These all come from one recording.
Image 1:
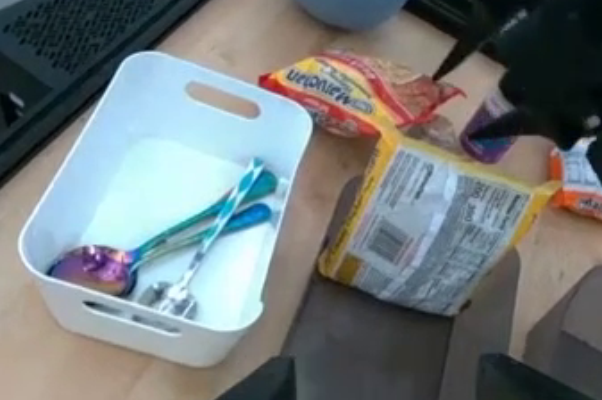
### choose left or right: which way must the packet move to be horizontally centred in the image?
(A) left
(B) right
(A)

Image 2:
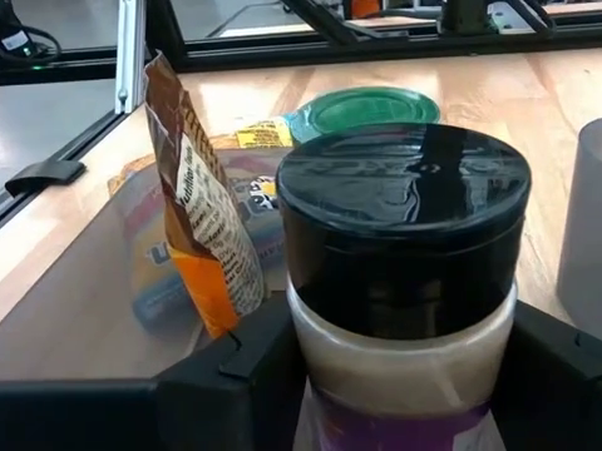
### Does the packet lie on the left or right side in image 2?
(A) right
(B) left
(B)

